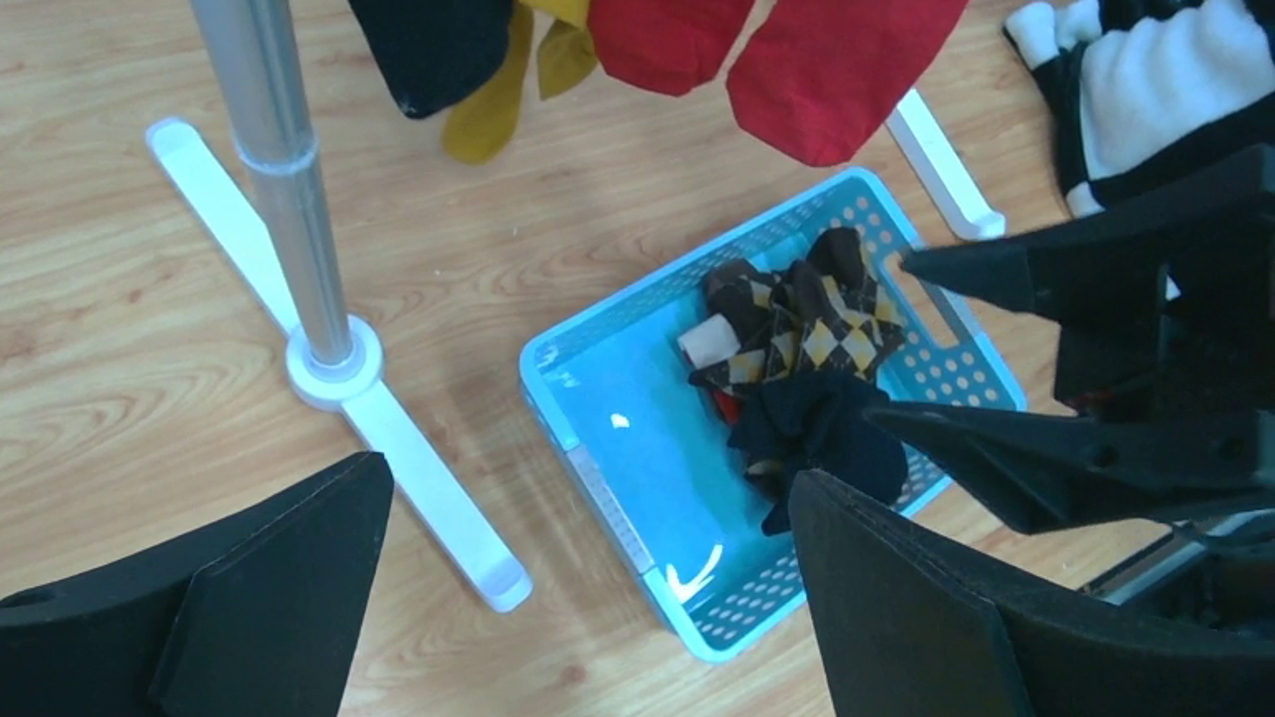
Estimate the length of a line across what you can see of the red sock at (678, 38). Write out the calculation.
True size ≈ 6.7 cm
Edge pixels: (593, 38), (736, 38)
Apparent size = 736 − 593 = 143 px
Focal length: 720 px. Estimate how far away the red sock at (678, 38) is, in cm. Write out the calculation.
Distance = focal length × true size ÷ apparent size = 720 × 6.7 ÷ 143 = 33.7 cm
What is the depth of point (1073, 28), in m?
0.667
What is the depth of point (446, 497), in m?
0.438
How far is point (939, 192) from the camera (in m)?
0.607
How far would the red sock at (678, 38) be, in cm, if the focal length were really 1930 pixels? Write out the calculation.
Distance = focal length × true size ÷ apparent size = 1930 × 6.7 ÷ 143 = 90.4 cm
